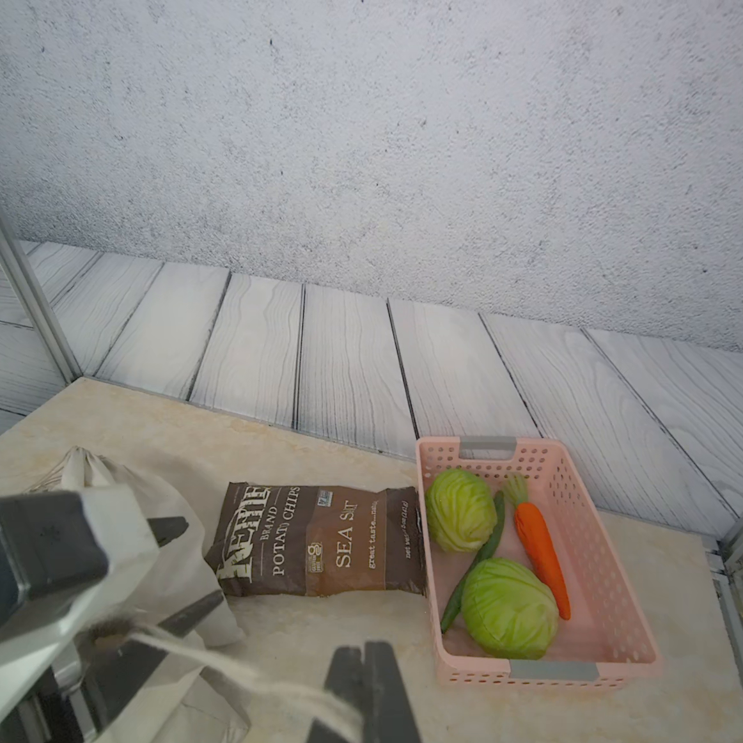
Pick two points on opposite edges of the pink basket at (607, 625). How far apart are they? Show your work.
Physical span ≈ 26.9 cm
Edge pixels: (527, 438), (550, 685)
Span in the image = sqrt((550 - 527)^2 + (685 - 438)^2) = 248 px
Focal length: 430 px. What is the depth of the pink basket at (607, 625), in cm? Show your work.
Depth = focal length * physical span / span in the image = 430 * 26.9 / 248 = 46.6 cm
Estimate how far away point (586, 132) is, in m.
0.632
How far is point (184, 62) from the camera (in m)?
0.745
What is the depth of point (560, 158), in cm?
66.6
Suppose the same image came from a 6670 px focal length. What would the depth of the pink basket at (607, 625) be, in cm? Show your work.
Depth = focal length * physical span / span in the image = 6670 * 26.9 / 248 = 723.5 cm
